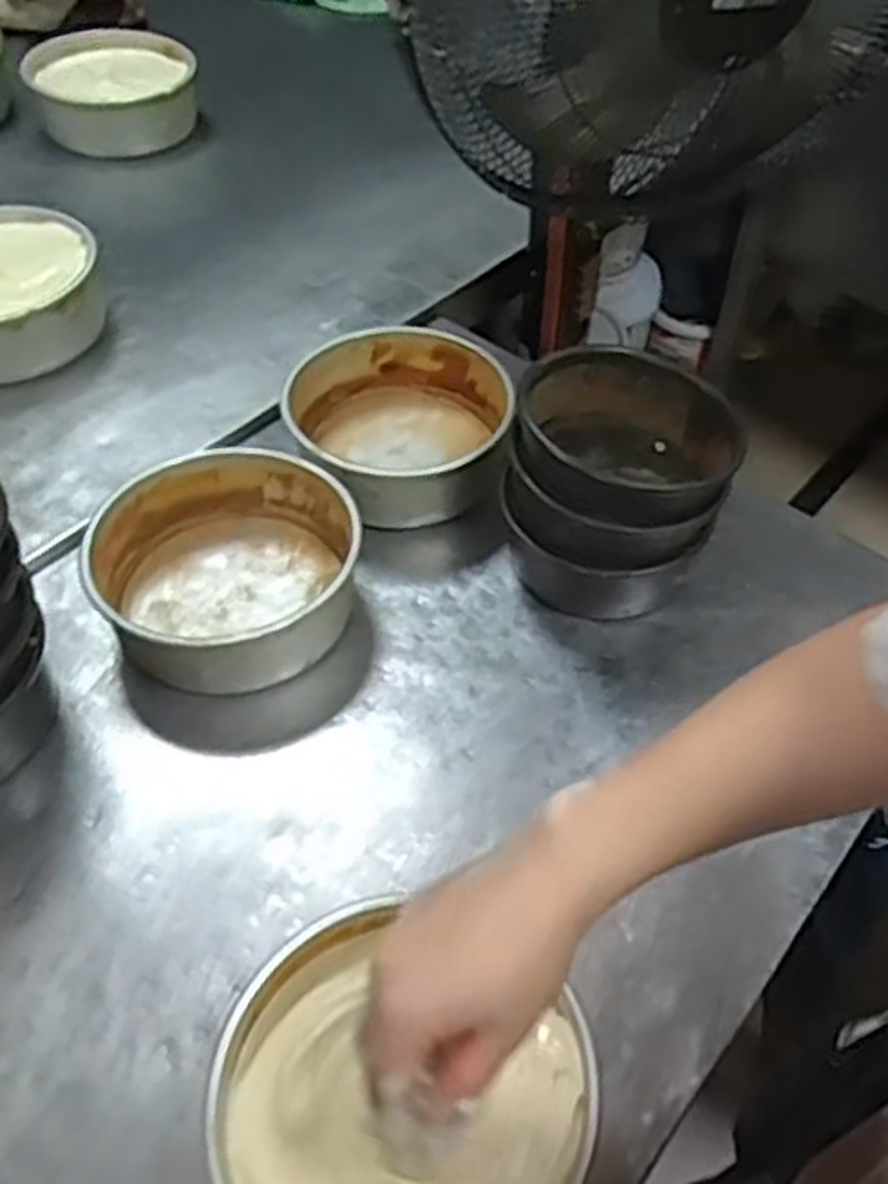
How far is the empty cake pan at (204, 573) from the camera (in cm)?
75.3
